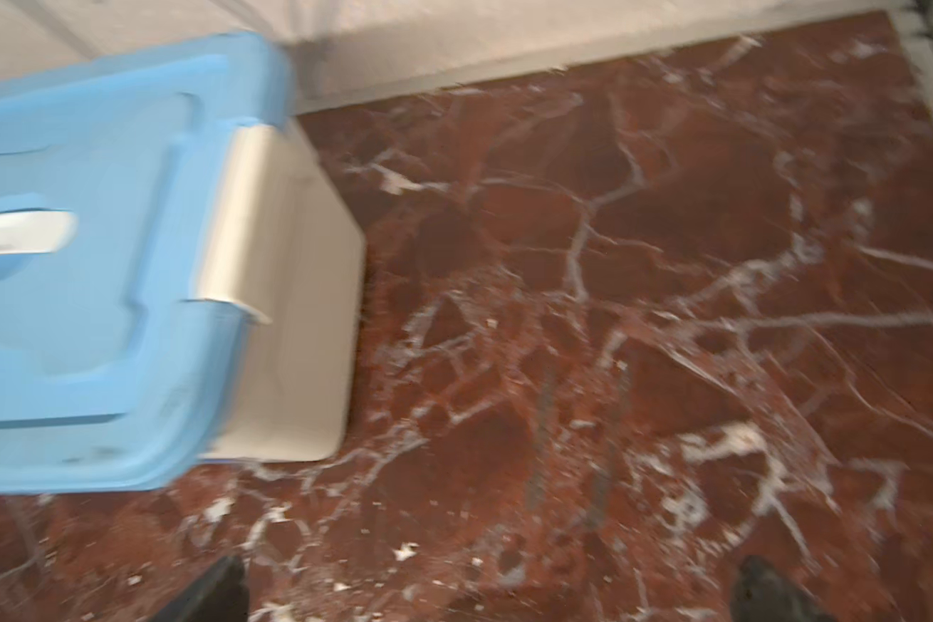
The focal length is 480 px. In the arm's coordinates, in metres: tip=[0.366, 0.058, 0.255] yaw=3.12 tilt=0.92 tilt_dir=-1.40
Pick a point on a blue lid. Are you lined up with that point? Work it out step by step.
Blue lid: pixel (9, 371)
Where the gripper would land if lowered vertically: (566, 548)
Offset right in the image ≈ -0.249 m
Offset up in the image ≈ 0.076 m
Image right, in the arm's axes = (cos(yaw), sin(yaw)) = (cos(3.12), sin(3.12)) = (-1.000, 0.022)
Image up, in the arm's axes = (-sin(yaw), cos(yaw)) = (-0.022, -1.000)
Move = offset right × image right + offset up × image up = -0.249 × (-1.000, 0.022) + 0.076 × (-0.022, -1.000) = (0.247, -0.081) m
Target = tip + move = (0.366, 0.058) + (0.247, -0.081) = (0.613, -0.023) m
Distance to move = √(0.247² + (-0.081)²) = 0.260 m
Lined up (within 0.02 m)? 0.260 ≥ 0.02, so no
